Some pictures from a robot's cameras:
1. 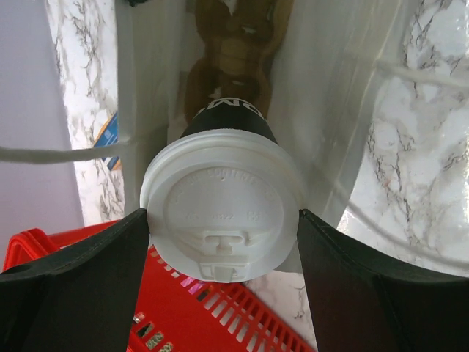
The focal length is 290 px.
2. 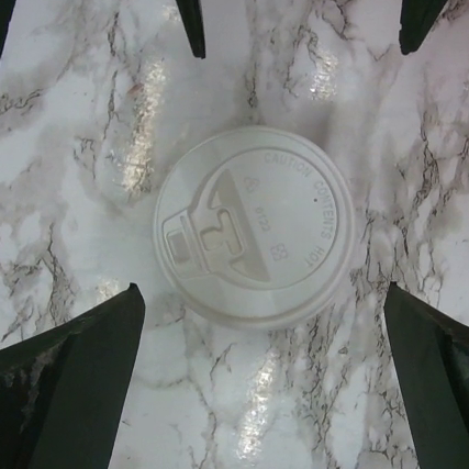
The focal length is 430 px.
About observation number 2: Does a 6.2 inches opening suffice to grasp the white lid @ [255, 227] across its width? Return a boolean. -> True
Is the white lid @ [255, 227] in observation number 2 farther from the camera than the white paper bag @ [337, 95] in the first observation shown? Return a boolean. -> False
